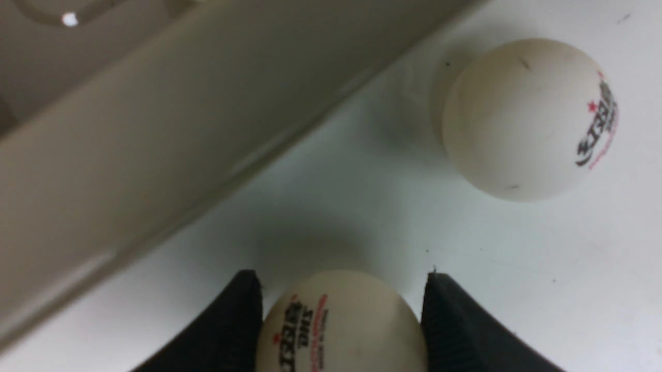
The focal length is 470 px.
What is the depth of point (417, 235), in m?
0.13
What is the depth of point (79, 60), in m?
0.12
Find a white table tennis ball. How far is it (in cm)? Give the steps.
Location: (529, 123)
Opposite edges: (473, 62), (585, 175)
Size in pixels = sqrt((585 - 473)**2 + (175 - 62)**2) = 159 px
Physical size ~ 3.6 cm
Distance = focal length * physical size / size in pixels = 470 * 3.6 / 159 = 10.6 cm
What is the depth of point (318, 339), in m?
0.09
